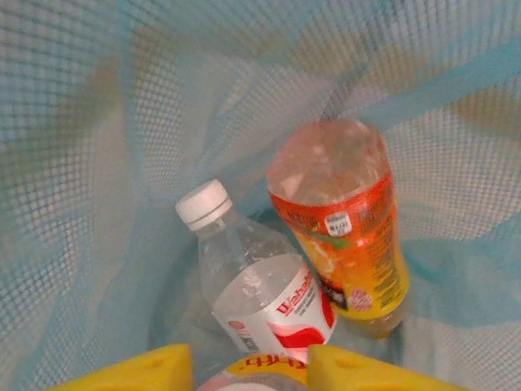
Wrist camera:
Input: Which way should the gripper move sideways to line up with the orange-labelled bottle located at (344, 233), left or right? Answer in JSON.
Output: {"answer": "right"}
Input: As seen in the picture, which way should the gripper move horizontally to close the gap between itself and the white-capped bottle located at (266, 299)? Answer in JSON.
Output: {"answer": "right"}
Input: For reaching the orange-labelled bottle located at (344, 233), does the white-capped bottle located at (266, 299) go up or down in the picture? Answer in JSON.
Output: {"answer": "up"}
